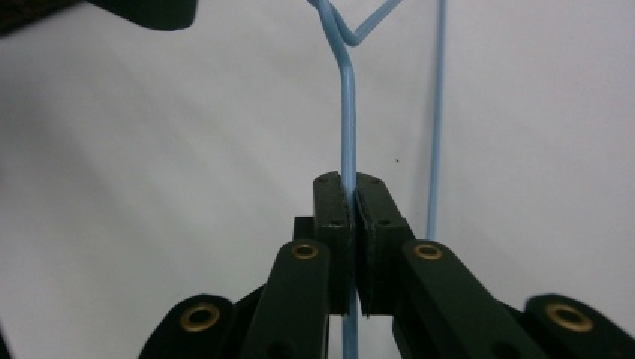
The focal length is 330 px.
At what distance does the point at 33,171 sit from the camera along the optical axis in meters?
0.190

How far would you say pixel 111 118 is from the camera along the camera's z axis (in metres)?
0.206

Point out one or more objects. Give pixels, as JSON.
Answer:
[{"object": "hanger", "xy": [348, 112]}]

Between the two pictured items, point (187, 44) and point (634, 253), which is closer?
point (634, 253)

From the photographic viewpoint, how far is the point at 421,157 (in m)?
0.193

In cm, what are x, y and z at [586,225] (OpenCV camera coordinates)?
(14.6, 2.5, 17.5)

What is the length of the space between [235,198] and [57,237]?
0.317 feet

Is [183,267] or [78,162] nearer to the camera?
[183,267]

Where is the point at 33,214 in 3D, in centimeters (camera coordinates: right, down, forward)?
(-15.7, 2.0, 17.9)

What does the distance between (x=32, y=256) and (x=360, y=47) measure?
23.3 cm

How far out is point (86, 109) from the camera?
0.684 feet

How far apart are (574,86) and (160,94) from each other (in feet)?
0.900

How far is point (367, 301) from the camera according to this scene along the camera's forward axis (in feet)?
0.252

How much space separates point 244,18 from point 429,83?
0.468ft

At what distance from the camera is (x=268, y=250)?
0.170 metres

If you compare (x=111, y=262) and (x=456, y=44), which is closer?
(x=111, y=262)

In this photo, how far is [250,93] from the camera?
8.41 inches

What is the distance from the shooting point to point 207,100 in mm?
211
